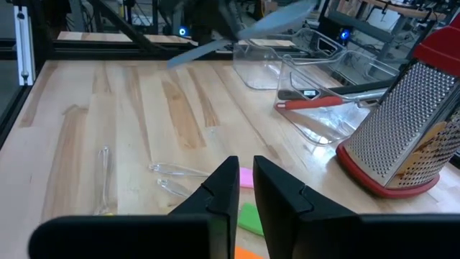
The camera is separated from the pink block by 327mm.
